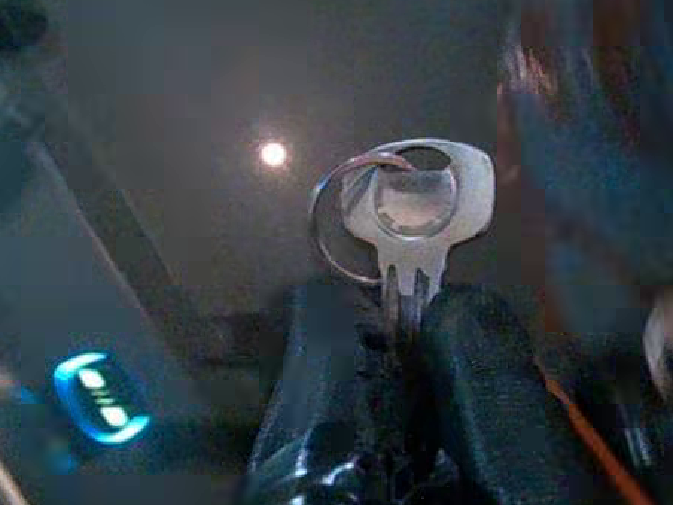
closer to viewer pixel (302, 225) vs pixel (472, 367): pixel (472, 367)
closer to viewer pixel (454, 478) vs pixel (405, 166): pixel (454, 478)
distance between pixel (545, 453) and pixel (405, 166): 61 mm
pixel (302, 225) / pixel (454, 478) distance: 63 mm
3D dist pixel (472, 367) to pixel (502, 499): 17 mm
